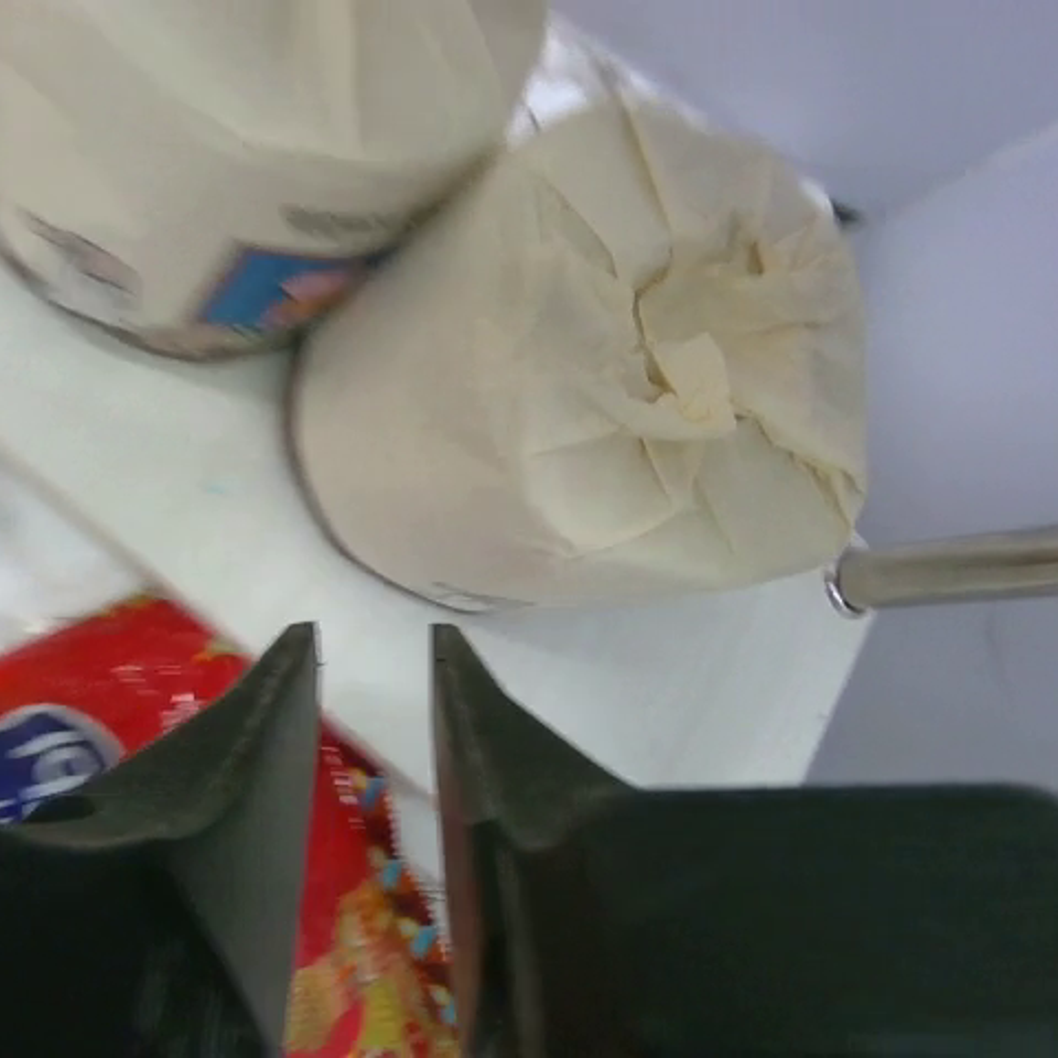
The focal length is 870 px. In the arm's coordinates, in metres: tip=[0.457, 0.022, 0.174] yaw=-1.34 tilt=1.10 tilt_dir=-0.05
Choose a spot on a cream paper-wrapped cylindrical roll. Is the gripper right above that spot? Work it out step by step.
Cream paper-wrapped cylindrical roll: at (192, 170)
Spot straight below the gripper: (193, 660)
Error right in the picture ≈ -0.031 m
Error up in the picture ≈ 0.087 m
Picture right, in the arm's axes = (cos(yaw), sin(yaw)) = (cos(-1.34), sin(-1.34)) = (0.229, -0.973)
Picture up, in the arm's axes = (-sin(yaw), cos(yaw)) = (0.973, 0.229)
Move = error right · picture right + error up · picture up = -0.031 · (0.229, -0.973) + 0.087 · (0.973, 0.229) = (0.078, 0.050) m
Target = tip + move = (0.457, 0.022) + (0.078, 0.050) = (0.535, 0.072) m
Distance to move = √(0.078² + 0.050²) = 0.093 m
Lined up (within 0.02 m)? 0.093 ≥ 0.02, so no
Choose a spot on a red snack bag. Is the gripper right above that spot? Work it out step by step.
Red snack bag: at (27, 726)
Spot straight below the gripper: (193, 660)
Error right in the picture ≈ -0.045 m
Error up in the picture ≈ -0.017 m
Picture right, in the arm's axes = (cos(yaw), sin(yaw)) = (cos(-1.34), sin(-1.34)) = (0.229, -0.973)
Picture up, in the arm's axes = (-sin(yaw), cos(yaw)) = (0.973, 0.229)
Move = error right · picture right + error up · picture up = -0.045 · (0.229, -0.973) + (-0.017) · (0.973, 0.229) = (-0.027, 0.040) m
Target = tip + move = (0.457, 0.022) + (-0.027, 0.040) = (0.430, 0.062) m
Distance to move = √((-0.027)² + 0.040²) = 0.048 m
Lined up (within 0.02 m)? 0.048 ≥ 0.02, so no
